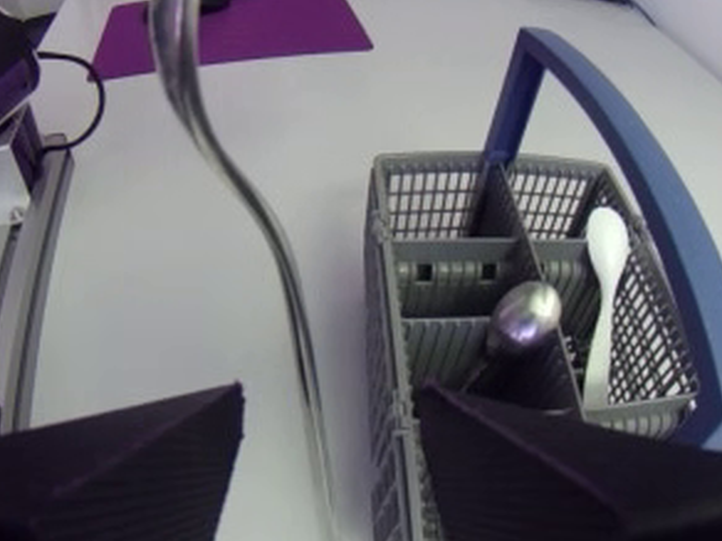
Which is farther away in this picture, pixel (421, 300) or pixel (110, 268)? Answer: pixel (110, 268)
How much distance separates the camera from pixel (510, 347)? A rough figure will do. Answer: around 249 mm
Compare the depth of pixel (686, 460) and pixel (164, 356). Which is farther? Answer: pixel (164, 356)
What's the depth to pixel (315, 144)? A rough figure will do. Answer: around 513 mm
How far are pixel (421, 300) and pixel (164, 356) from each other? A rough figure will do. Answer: around 175 mm
